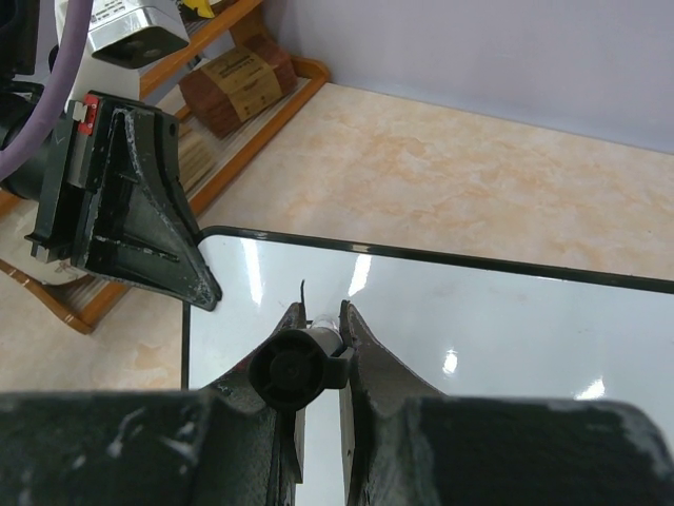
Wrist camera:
Out of the spot at (587,254) and the spot at (158,189), closest to the camera is the spot at (158,189).
Out of the spot at (593,217) and the spot at (310,159), closest to the camera is the spot at (593,217).
Out of the spot at (389,97) and the spot at (411,177), closest to the camera is the spot at (411,177).
The distance between the lens and the spot at (449,65) is 0.527 meters.
In the real scene, the spot at (158,189) and the spot at (449,65) are separated by 0.436 meters, point to point.
